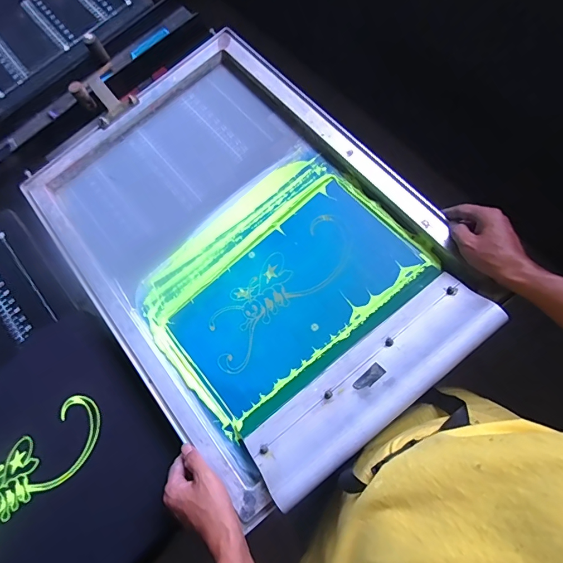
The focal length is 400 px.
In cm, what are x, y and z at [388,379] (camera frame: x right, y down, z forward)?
(13.0, 11.9, 48.1)

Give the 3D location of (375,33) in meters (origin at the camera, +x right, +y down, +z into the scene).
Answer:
(0.304, -0.798, 1.271)

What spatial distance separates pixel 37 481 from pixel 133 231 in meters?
0.395

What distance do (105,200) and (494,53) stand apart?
0.972 meters

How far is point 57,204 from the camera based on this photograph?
2.198 ft

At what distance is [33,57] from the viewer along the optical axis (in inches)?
31.27

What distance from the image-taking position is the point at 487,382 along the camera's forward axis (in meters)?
0.624

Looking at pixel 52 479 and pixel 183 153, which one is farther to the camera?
pixel 183 153

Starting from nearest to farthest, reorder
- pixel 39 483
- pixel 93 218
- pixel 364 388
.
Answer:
pixel 364 388, pixel 39 483, pixel 93 218

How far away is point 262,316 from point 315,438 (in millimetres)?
182

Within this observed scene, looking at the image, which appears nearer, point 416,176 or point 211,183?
point 211,183

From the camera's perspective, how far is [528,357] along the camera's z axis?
0.561m

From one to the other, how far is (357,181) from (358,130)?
117.8cm

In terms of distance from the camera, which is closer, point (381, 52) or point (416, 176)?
point (381, 52)

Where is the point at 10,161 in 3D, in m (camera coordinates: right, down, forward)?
(-0.495, -0.219, 0.722)

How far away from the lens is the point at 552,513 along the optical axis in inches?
9.28

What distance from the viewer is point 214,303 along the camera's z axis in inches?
23.30

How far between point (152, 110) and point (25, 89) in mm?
298

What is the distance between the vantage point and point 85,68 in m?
0.756

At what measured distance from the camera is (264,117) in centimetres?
67.4

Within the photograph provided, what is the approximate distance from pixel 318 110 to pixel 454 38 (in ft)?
2.187

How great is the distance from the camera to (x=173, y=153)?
69.0cm

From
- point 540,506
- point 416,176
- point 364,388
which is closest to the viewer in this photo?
point 540,506
